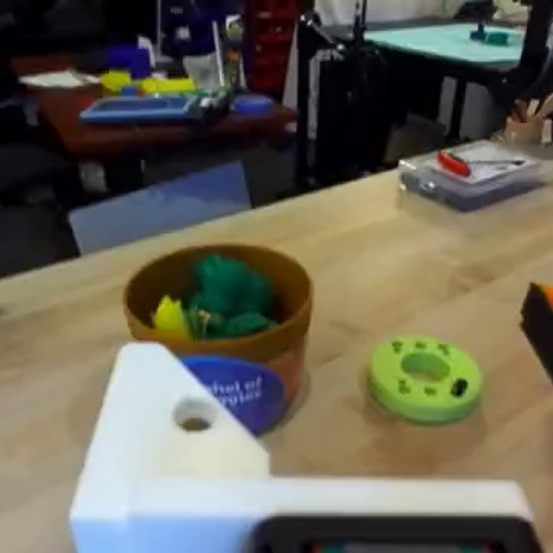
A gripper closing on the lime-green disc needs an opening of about 9 cm.
